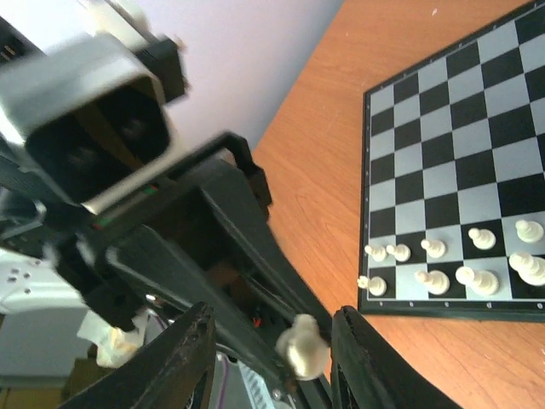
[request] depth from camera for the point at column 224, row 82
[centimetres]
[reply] about 63.1 cm
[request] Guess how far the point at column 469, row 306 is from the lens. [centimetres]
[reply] about 26.1 cm
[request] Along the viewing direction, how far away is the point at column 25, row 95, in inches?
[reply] about 3.4 in
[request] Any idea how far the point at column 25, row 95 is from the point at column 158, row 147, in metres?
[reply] about 0.045 m
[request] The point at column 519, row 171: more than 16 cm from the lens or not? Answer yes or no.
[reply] yes
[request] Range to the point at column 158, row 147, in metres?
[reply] about 0.125 m
